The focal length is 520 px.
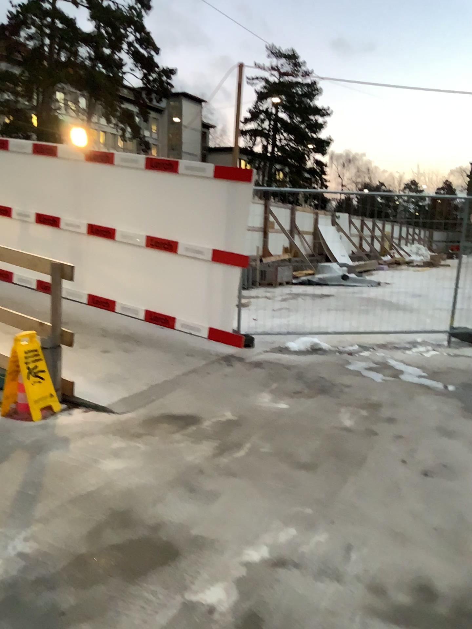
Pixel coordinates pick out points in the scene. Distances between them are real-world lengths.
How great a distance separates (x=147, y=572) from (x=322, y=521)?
3.12ft

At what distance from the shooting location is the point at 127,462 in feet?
10.6

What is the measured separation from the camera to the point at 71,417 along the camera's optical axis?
3910 millimetres

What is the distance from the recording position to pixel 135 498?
9.23 feet

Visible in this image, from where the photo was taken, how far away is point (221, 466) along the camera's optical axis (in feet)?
10.7

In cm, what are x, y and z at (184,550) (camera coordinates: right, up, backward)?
(-23, -111, -239)

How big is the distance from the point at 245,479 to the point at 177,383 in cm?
187

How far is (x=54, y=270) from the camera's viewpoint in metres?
4.04

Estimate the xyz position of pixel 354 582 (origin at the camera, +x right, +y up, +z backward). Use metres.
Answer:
(0.51, -1.18, -2.25)

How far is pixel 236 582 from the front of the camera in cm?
220

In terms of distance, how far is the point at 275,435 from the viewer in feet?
12.5

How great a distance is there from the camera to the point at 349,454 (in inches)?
139

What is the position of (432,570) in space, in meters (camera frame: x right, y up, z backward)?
(0.90, -1.20, -2.38)

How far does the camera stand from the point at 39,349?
4.35 meters

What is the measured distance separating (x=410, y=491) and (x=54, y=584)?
2021 millimetres

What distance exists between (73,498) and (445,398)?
348cm

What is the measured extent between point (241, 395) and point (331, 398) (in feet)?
2.71

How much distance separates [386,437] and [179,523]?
188 centimetres
